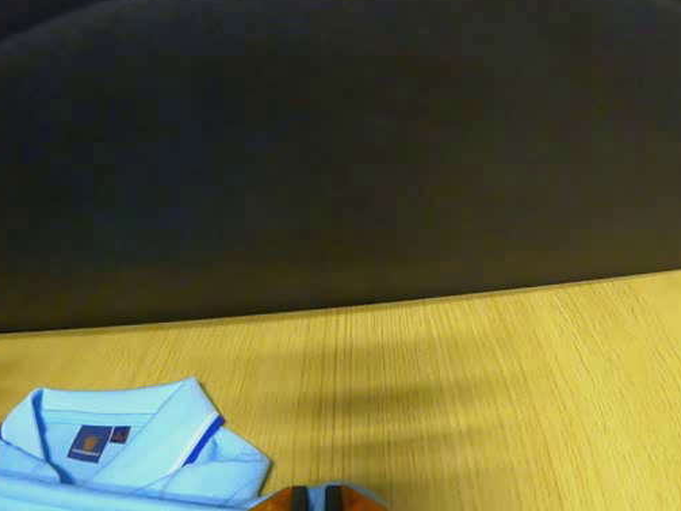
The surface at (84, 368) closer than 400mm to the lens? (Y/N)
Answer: Y.
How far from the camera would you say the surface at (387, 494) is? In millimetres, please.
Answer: Roughly 168mm.
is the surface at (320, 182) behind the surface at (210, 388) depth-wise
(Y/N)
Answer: N.
